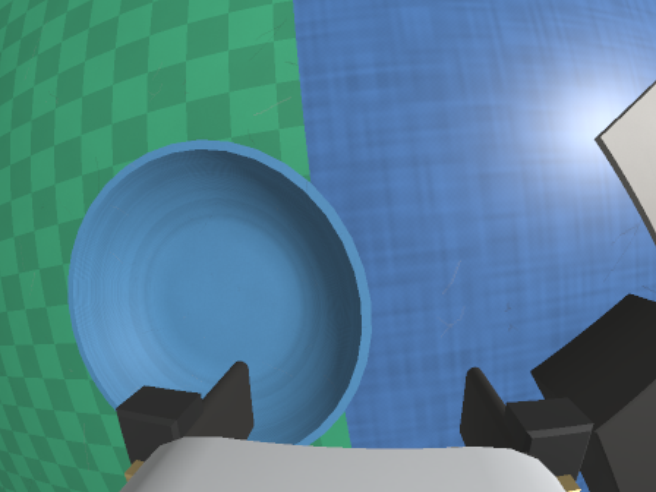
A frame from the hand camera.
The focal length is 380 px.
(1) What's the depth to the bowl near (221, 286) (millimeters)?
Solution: 140
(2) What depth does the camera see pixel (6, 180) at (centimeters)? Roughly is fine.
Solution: 15
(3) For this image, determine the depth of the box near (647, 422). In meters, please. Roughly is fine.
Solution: 0.08
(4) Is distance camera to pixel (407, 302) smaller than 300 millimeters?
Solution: yes
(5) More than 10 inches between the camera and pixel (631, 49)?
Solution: no
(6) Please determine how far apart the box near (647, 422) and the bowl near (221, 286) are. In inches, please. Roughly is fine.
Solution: 6
